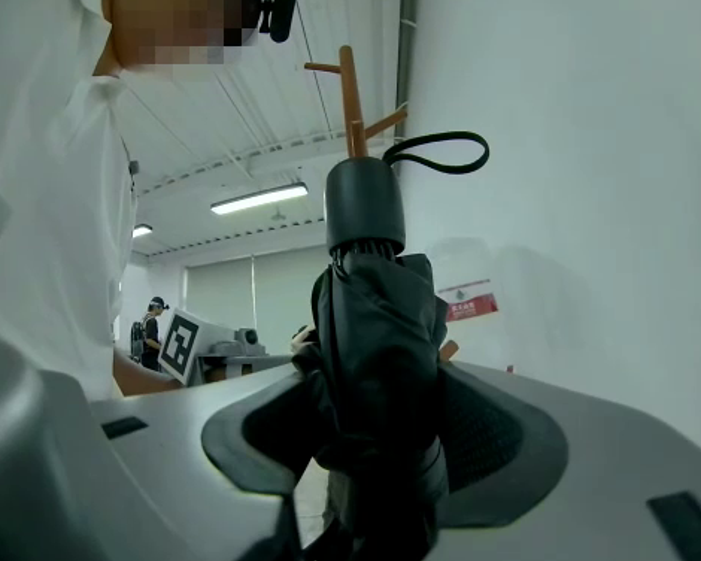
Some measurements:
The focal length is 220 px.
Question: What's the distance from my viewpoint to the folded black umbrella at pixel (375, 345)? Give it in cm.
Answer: About 9.2 cm from the camera.

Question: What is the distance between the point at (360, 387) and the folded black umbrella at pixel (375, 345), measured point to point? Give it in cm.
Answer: Just about 1.9 cm.

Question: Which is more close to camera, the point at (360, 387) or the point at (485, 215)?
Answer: That would be the point at (360, 387).

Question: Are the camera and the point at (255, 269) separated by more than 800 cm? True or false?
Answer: False.

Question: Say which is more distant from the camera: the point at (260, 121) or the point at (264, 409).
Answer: The point at (260, 121).

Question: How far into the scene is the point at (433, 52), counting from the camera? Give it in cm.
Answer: Close to 77.2 cm.

